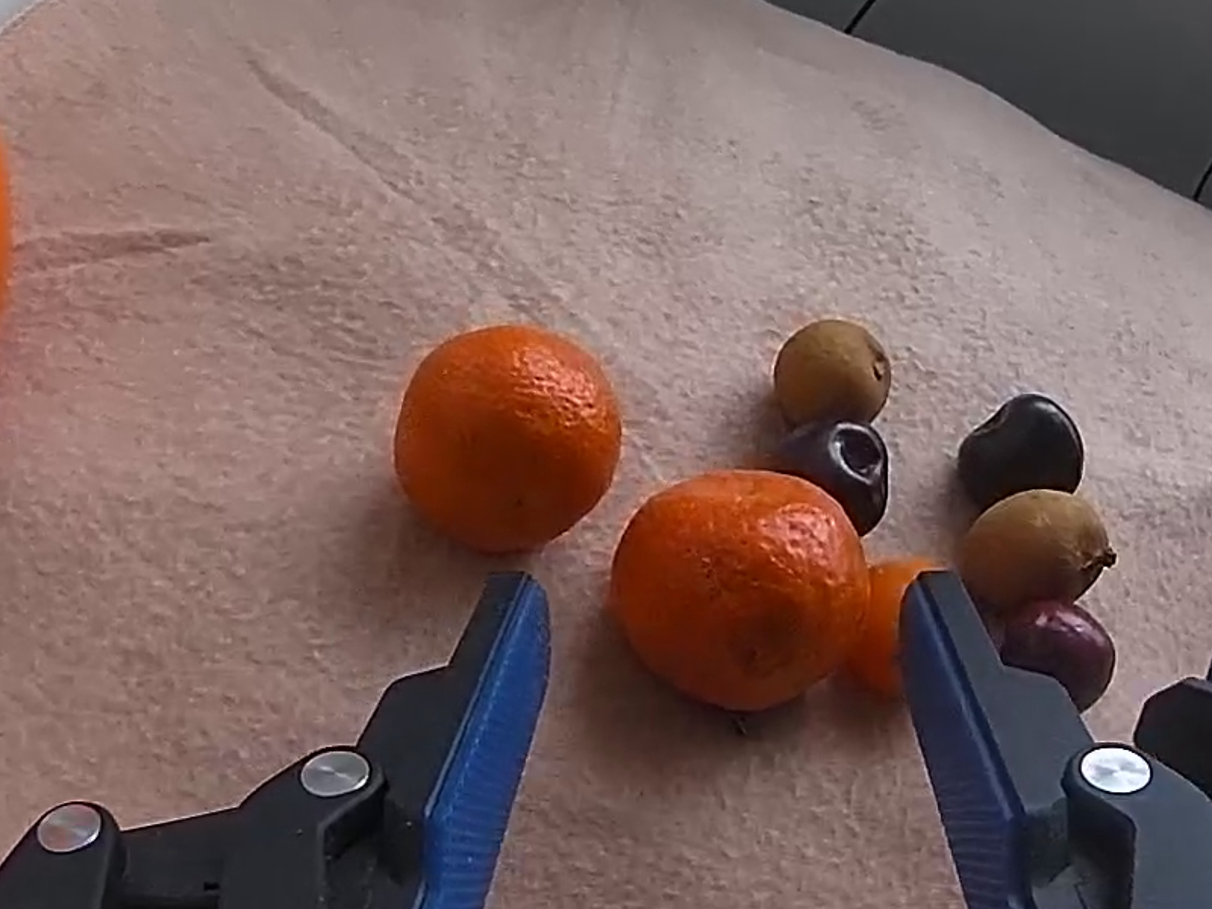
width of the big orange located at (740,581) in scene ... 3.9 cm
